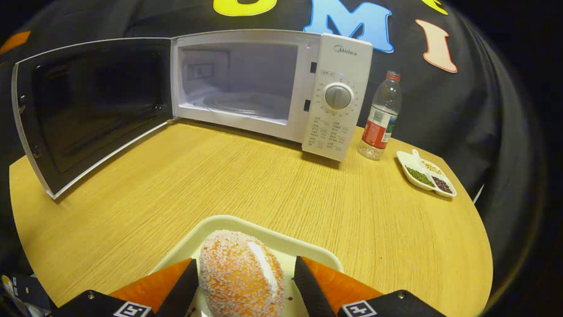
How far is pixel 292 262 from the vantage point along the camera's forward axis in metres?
0.17

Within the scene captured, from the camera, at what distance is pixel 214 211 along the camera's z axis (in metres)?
0.21

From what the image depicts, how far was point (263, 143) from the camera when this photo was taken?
38.1 centimetres

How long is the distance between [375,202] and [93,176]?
0.46m

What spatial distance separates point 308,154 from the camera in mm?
372

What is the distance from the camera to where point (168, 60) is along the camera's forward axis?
1.041 feet

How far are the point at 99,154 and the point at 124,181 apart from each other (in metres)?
0.09

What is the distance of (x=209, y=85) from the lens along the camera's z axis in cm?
47.1

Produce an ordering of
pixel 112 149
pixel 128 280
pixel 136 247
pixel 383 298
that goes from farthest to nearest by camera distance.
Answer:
pixel 112 149
pixel 136 247
pixel 128 280
pixel 383 298

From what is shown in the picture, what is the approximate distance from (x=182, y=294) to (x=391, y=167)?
0.45 metres

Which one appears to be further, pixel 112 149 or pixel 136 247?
pixel 112 149

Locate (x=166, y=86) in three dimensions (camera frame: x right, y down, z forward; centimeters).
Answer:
(-23.4, -18.4, 34.5)

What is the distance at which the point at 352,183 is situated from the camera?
31.4 centimetres

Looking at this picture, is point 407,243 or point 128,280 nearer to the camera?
point 128,280

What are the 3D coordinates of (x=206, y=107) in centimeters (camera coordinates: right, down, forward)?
(-16.0, -13.3, 40.1)

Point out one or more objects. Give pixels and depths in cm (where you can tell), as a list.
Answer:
- white microwave (337,96): 28.4 cm
- crumb-coated oval bun (241,281)
- table (232,194): 24.3 cm
- small divided dish (426,171)
- water bottle (379,120)

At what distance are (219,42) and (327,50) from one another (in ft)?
0.64

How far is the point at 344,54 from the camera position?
250 millimetres
